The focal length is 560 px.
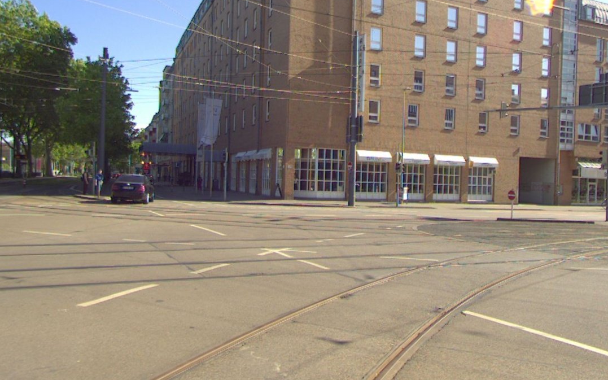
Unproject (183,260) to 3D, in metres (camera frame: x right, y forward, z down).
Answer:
(-2.25, 10.25, 1.24)

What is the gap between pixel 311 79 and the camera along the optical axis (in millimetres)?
41688

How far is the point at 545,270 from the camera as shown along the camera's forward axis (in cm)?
1044

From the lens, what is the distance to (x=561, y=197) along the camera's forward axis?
55882 mm

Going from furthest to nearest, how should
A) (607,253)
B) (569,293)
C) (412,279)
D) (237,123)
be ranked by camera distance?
(237,123) > (607,253) > (412,279) > (569,293)

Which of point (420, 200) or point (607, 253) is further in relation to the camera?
point (420, 200)

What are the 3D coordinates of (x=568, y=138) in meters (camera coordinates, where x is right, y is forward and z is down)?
(25.88, 55.24, -4.87)

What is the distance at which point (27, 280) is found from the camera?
25.8ft

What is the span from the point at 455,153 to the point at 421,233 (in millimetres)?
33006

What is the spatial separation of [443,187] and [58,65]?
130 feet

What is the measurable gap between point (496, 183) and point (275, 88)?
22.3 m

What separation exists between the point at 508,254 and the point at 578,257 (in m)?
1.61

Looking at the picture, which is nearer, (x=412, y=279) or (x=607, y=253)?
(x=412, y=279)

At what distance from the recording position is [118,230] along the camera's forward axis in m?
14.9

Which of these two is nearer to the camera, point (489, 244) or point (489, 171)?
point (489, 244)

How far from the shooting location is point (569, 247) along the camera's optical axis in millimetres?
14689

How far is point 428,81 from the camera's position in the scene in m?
46.7

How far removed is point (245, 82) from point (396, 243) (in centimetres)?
3933

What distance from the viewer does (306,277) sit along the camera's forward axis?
28.8 feet

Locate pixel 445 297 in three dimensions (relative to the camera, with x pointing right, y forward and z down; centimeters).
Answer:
(192, 768, 141)

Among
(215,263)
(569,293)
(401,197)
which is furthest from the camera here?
(401,197)

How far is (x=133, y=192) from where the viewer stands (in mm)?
27422

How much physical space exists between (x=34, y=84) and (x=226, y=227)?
49018mm
